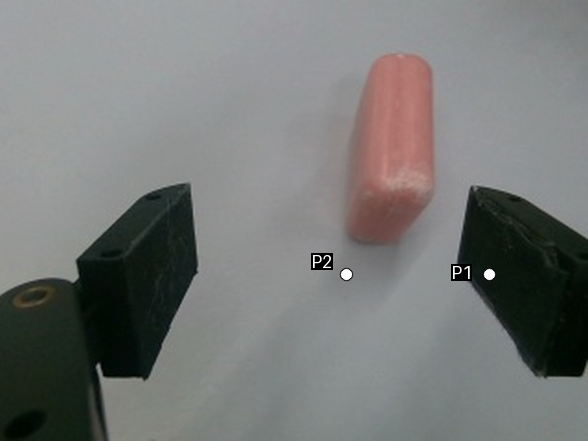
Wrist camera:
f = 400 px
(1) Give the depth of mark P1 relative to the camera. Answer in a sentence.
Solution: Judging by eye, mark P1 is 93 millimeters from the camera.
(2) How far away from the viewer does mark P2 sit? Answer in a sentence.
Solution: In this image, the depth of mark P2 is roughly 192 millimeters.
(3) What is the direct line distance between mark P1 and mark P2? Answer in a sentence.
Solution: Mark P1 and mark P2 sit about 102 millimeters from each other.
